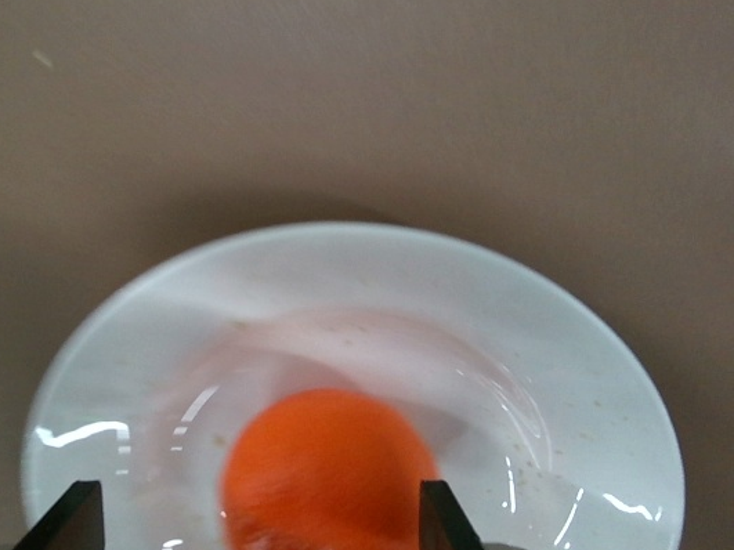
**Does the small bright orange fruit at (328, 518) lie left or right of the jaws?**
Right

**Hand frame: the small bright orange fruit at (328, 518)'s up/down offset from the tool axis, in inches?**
Down: 0.2 in

